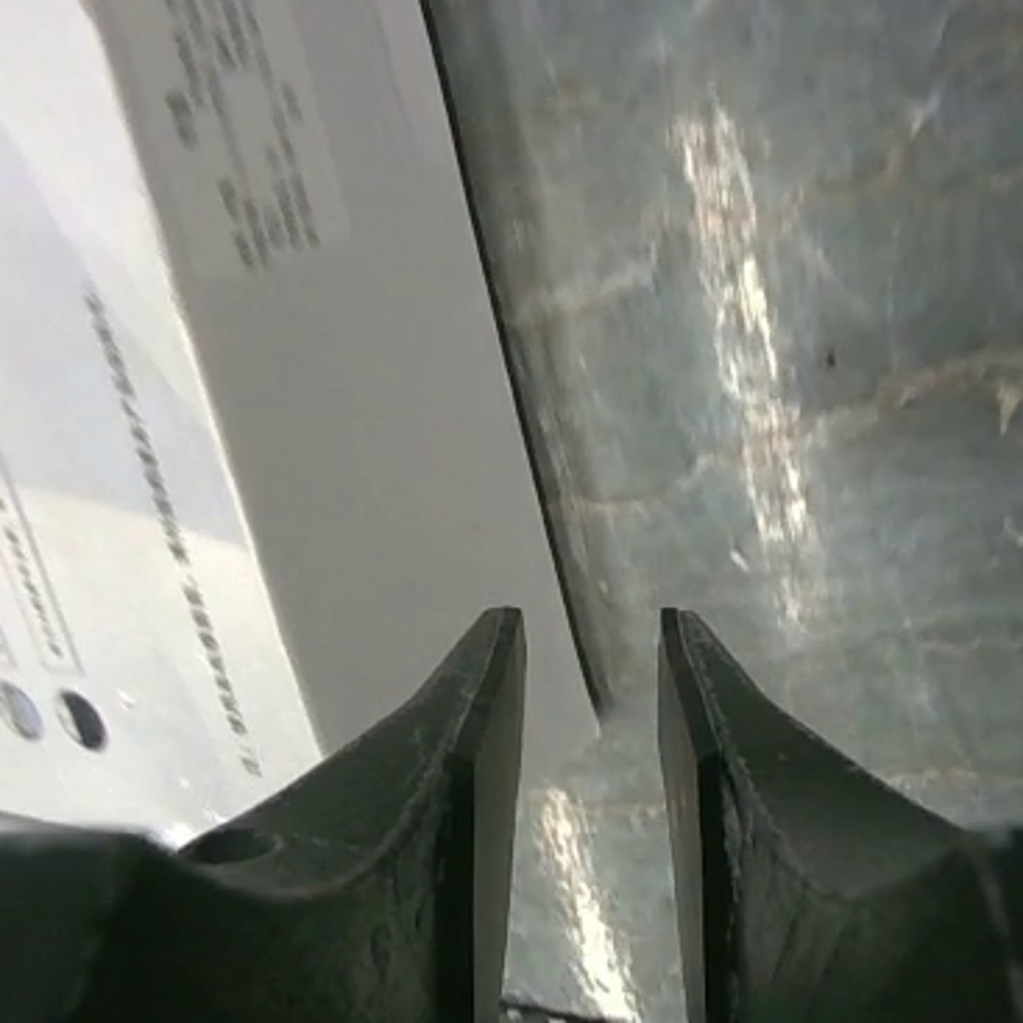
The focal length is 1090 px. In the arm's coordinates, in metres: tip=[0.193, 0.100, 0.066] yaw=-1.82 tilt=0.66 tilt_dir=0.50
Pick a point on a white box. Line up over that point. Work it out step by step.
White box: at (124, 489)
Spot straight below the gripper: (742, 484)
Error right in the image ≈ -0.082 m
Error up in the image ≈ 0.007 m
Image right, in the arm's axes = (cos(yaw), sin(yaw)) = (cos(-1.82), sin(-1.82)) = (-0.247, -0.969)
Image up, in the arm's axes = (-sin(yaw), cos(yaw)) = (0.969, -0.247)
Move = error right × image right + error up × image up = -0.082 × (-0.247, -0.969) + 0.007 × (0.969, -0.247) = (0.027, 0.078) m
Target = tip + move = (0.193, 0.100) + (0.027, 0.078) = (0.220, 0.178) m
Distance to move = √(0.027² + 0.078²) = 0.083 m
Lined up to begin with (within 0.02 m)? 0.083 ≥ 0.02, so no
